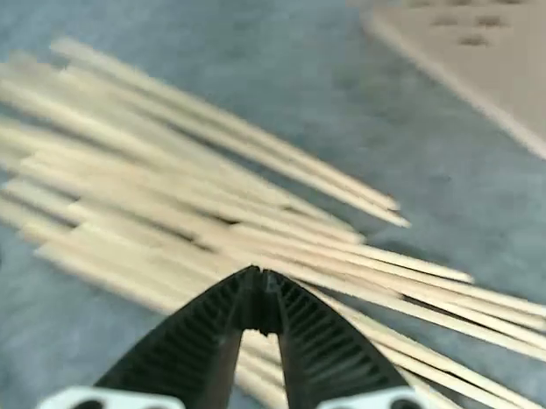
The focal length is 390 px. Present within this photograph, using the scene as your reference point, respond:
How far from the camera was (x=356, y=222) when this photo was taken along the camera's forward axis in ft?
0.670

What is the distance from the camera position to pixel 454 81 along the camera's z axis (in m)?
0.216

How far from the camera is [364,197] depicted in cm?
20.6

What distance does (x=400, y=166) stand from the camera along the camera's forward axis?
211 millimetres

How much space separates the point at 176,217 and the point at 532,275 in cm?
18.6

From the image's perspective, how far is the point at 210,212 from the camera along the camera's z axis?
0.643ft

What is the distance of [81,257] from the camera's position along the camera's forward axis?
188mm

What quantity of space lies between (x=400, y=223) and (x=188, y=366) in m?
0.148

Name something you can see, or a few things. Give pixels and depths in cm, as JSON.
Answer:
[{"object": "chopsticks", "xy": [258, 221], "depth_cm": 19.6}]

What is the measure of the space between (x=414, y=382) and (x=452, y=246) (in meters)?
0.071

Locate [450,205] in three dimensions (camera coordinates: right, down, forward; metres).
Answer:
(0.095, 0.000, 0.209)

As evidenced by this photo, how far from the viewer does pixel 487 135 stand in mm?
218

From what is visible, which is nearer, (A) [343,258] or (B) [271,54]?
(A) [343,258]

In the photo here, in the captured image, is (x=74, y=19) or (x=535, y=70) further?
(x=74, y=19)

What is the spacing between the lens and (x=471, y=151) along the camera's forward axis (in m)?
0.215

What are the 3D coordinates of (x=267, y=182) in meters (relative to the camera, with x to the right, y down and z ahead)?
(-0.003, -0.011, 0.206)

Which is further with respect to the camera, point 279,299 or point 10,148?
point 10,148

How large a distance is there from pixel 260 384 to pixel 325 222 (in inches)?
3.26
